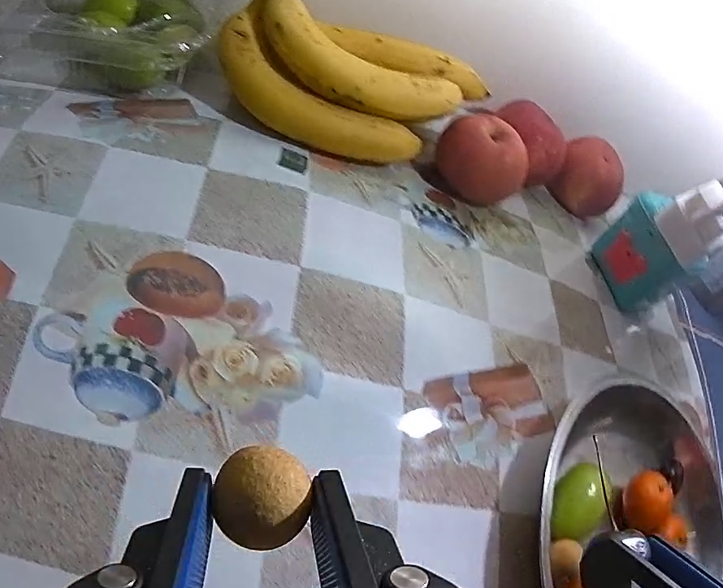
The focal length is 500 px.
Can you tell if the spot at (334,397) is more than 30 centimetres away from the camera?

no

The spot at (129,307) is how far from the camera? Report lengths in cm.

23.7

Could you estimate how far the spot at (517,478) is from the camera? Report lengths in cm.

27.6

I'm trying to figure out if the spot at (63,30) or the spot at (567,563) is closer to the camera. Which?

spot at (567,563)

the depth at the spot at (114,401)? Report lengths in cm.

20.8

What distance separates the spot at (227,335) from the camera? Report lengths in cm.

25.0

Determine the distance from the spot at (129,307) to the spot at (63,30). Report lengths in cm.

20.9

